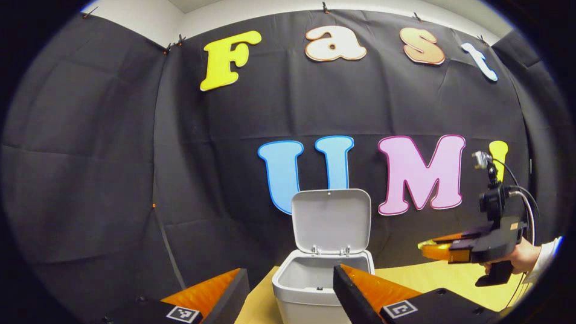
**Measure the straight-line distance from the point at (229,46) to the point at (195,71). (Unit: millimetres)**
200 mm

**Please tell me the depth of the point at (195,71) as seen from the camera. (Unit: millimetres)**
728 mm

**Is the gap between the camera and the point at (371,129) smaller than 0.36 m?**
no

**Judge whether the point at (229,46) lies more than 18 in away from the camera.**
yes

